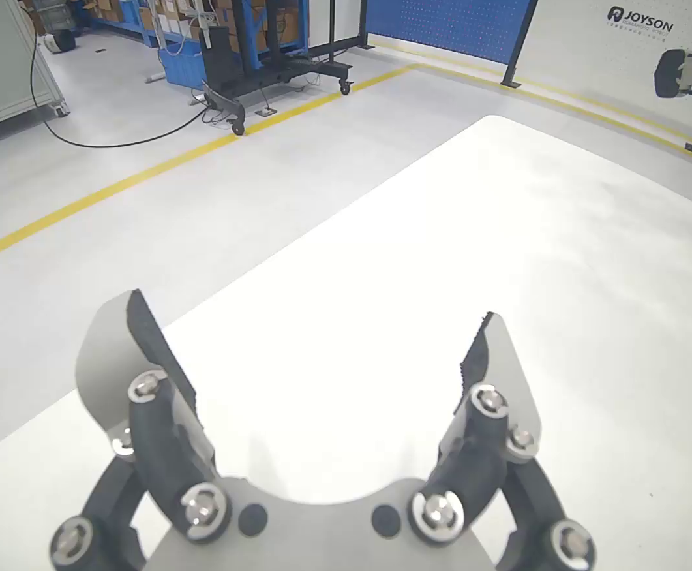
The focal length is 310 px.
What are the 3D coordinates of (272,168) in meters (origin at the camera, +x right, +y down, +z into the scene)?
(-0.388, -0.624, 1.660)

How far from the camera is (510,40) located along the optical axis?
2535 mm

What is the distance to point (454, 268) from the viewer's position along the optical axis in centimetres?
38.6

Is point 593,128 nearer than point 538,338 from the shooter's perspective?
No

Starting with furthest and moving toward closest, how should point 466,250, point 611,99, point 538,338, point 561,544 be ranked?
point 611,99 → point 466,250 → point 538,338 → point 561,544

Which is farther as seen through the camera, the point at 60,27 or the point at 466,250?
the point at 60,27

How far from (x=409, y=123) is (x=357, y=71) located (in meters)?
1.102

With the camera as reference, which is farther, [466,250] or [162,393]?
[466,250]

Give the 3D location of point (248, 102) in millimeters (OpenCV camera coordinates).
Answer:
(-698, -1317, 2230)

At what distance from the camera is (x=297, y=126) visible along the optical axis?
200.1 centimetres

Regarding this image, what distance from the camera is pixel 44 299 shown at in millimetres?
1010

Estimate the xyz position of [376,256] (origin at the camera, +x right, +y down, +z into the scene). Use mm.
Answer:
(37, -35, 387)

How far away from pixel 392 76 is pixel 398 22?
724 millimetres

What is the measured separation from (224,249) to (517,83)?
2870mm

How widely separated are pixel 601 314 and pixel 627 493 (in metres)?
0.192

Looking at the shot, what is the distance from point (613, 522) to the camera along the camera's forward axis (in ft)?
0.734

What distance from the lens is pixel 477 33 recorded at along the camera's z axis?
8.688 feet

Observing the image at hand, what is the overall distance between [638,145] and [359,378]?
2959 millimetres

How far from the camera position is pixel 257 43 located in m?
2.358

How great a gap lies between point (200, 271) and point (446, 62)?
309.1 centimetres

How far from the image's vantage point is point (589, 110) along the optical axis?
8.175 ft

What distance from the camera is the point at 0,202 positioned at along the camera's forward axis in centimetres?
135.8

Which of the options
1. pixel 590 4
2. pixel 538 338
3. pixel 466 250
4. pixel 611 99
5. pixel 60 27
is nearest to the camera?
pixel 538 338
